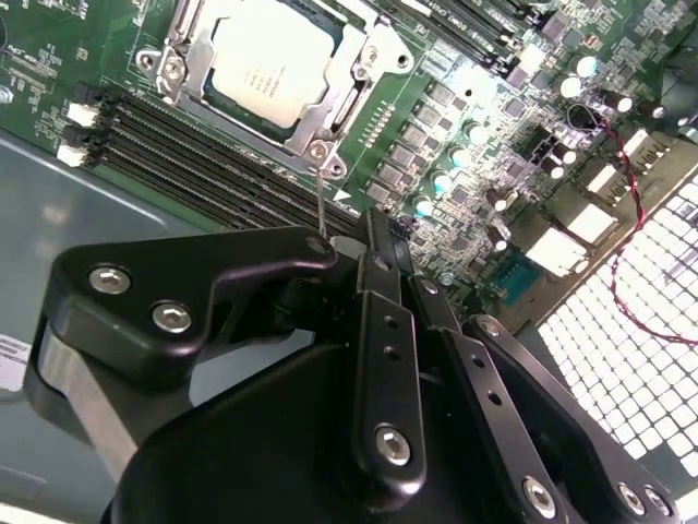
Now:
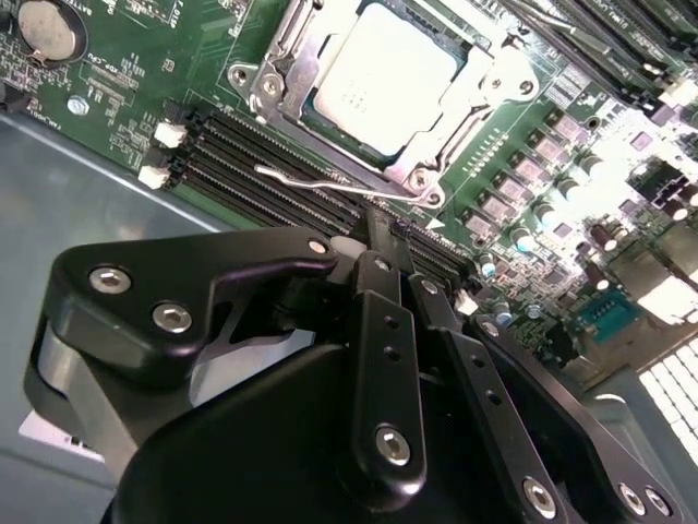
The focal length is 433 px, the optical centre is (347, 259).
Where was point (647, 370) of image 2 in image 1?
[544, 322]
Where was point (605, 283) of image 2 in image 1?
[503, 244]
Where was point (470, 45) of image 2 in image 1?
[344, 23]
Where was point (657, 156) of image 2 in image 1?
[531, 121]
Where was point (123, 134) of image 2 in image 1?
[47, 121]
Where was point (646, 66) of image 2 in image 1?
[502, 37]
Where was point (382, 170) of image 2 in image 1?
[282, 143]
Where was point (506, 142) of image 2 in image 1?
[394, 113]
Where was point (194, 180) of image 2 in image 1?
[114, 161]
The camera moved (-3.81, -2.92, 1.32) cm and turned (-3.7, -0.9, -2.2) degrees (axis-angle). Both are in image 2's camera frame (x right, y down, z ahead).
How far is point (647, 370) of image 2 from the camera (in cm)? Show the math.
Match in image 1: (544, 322)
Lens distortion: small
With the camera's turn undone = (544, 322) rotated by (3.7, 0.9, 2.2) degrees = (549, 302)
Disparity in x = 549 − 647 = -98 px
Pixels from centre = 549 − 347 = 202 px
Depth = (focal length × move right − pixels from centre × move ahead) ÷ disparity = (433 × (-3.81) − 202 × 1.32) ÷ (-98) = (-1649.73 − 266.64) ÷ (-98) = -1916.37 ÷ (-98) = 19.6 cm
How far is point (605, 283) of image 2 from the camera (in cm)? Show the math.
Match in image 1: (503, 244)
Lens distortion: small
With the camera's turn undone = (503, 244) rotated by (3.7, 0.9, 2.2) degrees = (512, 222)
Disparity in x = 512 − 605 = -93 px
Pixels from centre = 512 − 347 = 165 px
Depth = (focal length × move right − pixels from centre × move ahead) ÷ disparity = (433 × (-3.81) − 165 × 1.32) ÷ (-93) = (-1649.73 − 217.8) ÷ (-93) = -1867.53 ÷ (-93) = 20.1 cm
